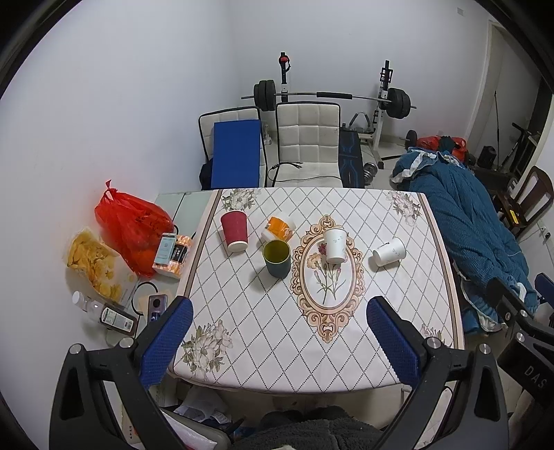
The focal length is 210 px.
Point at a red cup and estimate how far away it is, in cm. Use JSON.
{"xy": [233, 221], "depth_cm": 63.1}
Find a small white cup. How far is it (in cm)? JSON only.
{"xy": [335, 236], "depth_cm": 58.2}
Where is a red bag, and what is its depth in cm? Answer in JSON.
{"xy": [133, 224], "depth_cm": 56.0}
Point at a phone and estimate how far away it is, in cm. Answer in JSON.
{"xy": [156, 302], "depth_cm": 55.8}
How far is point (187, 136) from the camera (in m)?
1.05
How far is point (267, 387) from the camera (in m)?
0.42
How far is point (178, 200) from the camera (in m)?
0.82
